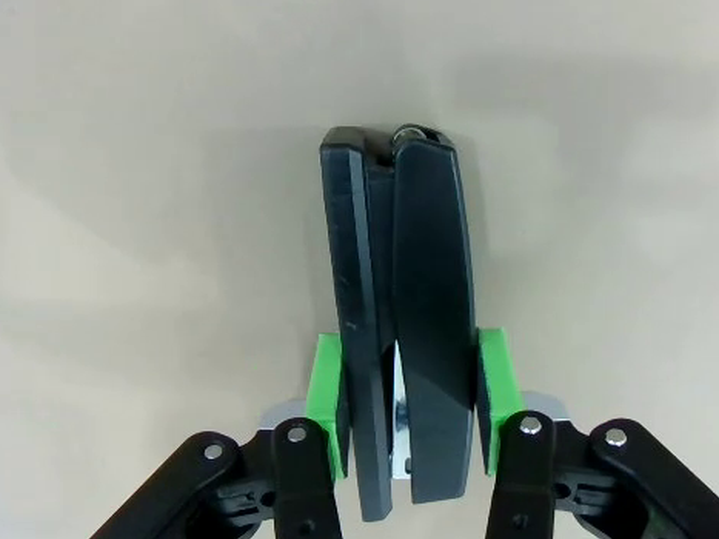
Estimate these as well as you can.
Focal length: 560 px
Planning a pinch grasp on the black stapler: how wide is it? Answer: about 3.2 cm
how far away is the black stapler from the camera in this shot Answer: about 13.1 cm
